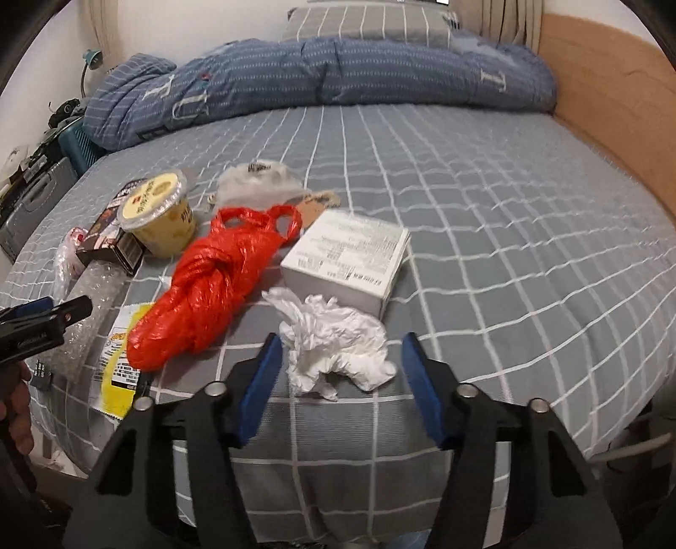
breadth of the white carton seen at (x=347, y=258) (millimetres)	73
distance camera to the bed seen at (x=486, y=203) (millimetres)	276
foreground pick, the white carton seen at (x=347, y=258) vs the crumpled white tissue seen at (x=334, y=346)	crumpled white tissue
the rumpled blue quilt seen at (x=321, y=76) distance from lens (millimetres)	562
